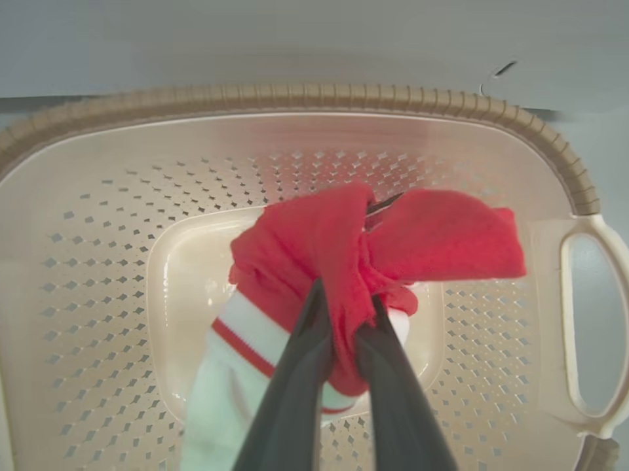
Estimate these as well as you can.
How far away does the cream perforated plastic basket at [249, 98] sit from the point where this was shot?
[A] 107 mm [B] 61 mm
A
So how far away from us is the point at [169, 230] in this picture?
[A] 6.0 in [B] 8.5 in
B
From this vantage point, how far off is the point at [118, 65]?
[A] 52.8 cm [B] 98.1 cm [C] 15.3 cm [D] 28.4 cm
C
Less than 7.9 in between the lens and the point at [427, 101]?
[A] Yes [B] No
A
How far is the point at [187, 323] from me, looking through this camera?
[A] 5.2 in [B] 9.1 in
B
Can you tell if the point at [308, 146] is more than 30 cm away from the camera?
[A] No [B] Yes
A
